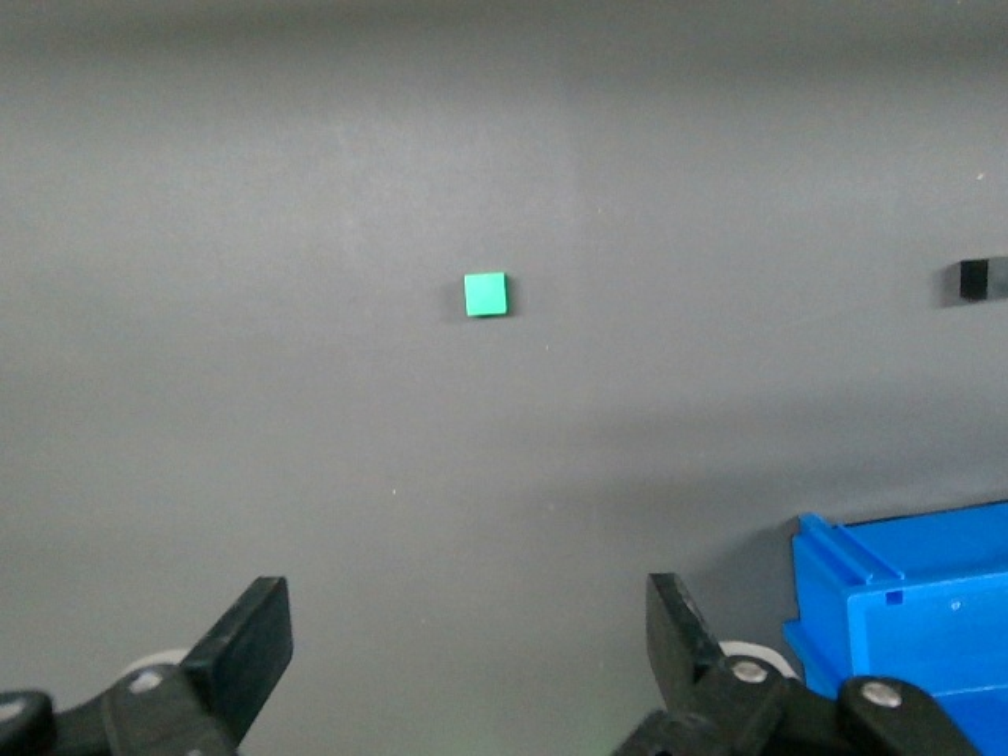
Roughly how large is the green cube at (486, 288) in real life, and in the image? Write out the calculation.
True span ≈ 3.9 cm
Opposite edges: (486, 273), (486, 315)
Span in pixels = 315 - 273 = 42 px
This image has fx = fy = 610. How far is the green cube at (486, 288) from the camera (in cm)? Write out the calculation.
Depth = focal length · true span / span in pixels = 610 · 3.9 / 42 = 56.6 cm
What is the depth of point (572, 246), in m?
0.57
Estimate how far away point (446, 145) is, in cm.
56.5
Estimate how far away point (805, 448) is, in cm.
59.8
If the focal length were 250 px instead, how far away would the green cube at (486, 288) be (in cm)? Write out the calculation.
Depth = focal length · true span / span in pixels = 250 · 3.9 / 42 = 23.2 cm
